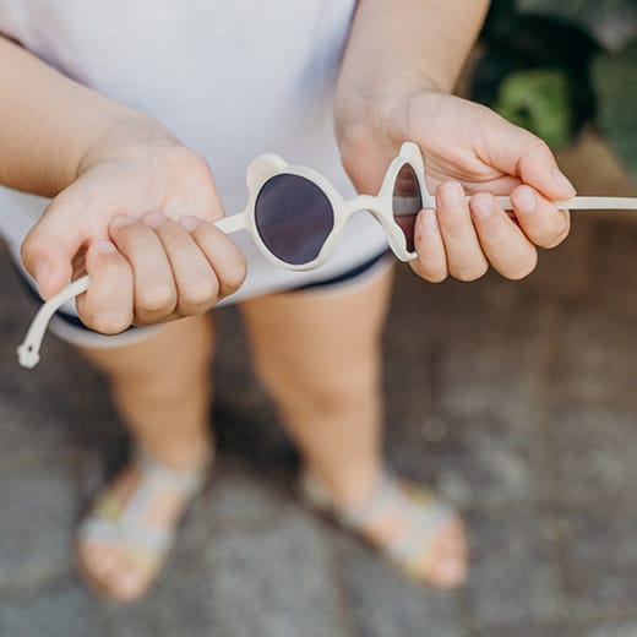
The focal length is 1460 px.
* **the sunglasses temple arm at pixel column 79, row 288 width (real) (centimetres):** 0.5
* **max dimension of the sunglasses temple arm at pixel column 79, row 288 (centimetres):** 10.9
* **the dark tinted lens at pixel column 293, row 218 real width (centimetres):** 4.0
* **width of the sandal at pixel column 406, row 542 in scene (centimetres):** 5.6
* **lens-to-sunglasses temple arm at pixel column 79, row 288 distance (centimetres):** 60.0
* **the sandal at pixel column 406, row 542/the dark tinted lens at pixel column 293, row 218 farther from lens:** sandal
